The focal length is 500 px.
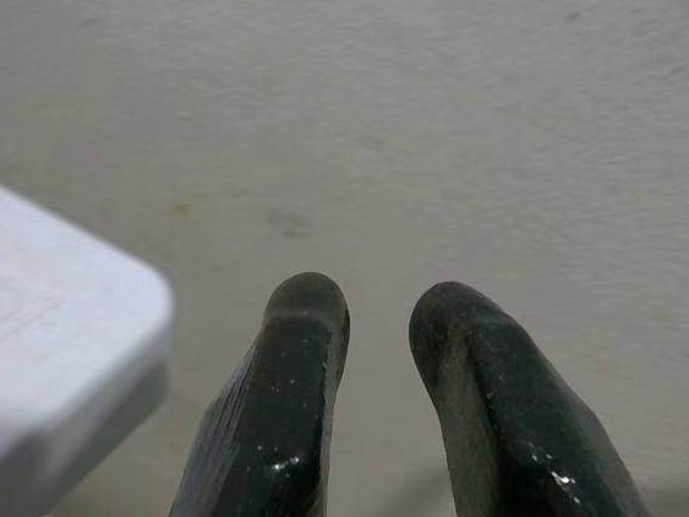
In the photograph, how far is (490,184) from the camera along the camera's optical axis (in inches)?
9.02

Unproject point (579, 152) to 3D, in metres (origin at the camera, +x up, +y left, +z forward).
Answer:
(0.045, -0.099, 0.209)

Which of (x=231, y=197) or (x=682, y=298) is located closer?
(x=682, y=298)

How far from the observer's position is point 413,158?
0.24 metres

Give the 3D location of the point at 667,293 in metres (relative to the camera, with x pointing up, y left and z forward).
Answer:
(-0.016, -0.144, 0.221)

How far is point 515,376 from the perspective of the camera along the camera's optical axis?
66mm

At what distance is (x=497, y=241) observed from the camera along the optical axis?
0.788 feet

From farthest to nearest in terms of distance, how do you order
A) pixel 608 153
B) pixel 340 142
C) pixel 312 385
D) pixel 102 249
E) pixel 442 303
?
pixel 340 142, pixel 608 153, pixel 102 249, pixel 442 303, pixel 312 385

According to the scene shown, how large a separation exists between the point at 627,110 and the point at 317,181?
14.3 cm

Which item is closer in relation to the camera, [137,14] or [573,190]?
[573,190]

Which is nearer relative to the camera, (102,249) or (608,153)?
(102,249)

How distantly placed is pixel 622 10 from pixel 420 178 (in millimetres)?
102

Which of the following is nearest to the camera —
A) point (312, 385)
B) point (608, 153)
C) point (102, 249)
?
point (312, 385)

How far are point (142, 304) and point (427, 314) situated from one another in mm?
103

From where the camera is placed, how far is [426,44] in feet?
0.70

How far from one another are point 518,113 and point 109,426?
7.57 inches

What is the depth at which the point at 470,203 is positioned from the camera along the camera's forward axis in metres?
0.24

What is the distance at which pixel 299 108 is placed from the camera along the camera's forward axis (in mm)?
248

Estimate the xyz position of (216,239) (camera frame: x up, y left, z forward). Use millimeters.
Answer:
(12, 79, 307)

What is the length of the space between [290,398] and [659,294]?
0.719 ft

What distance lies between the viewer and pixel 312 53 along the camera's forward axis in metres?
0.23

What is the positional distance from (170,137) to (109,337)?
172mm

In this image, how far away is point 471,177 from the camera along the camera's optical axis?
9.09 inches
